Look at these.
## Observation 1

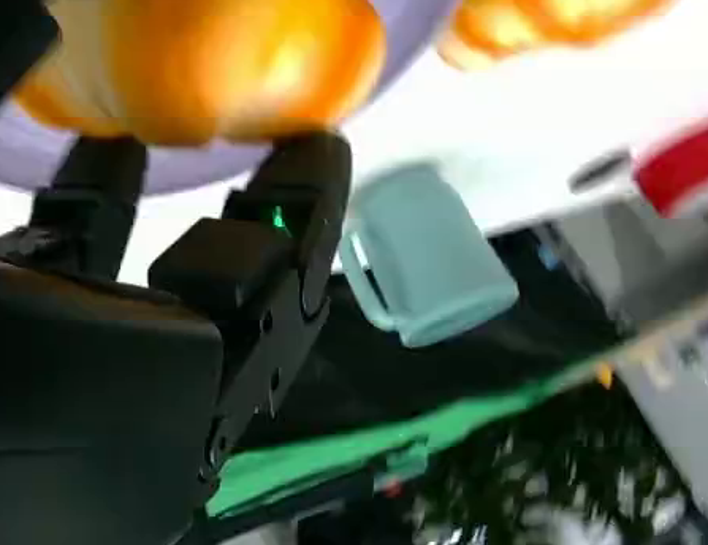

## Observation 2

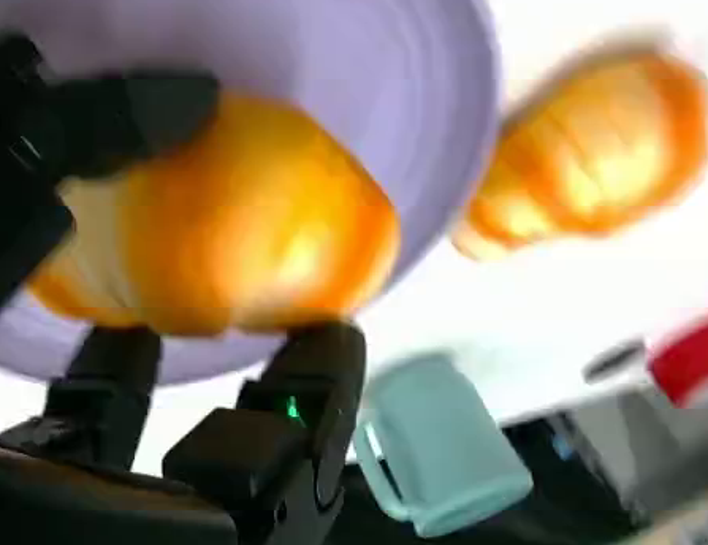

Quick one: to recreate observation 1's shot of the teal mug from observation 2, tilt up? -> no
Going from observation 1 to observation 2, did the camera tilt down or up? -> up
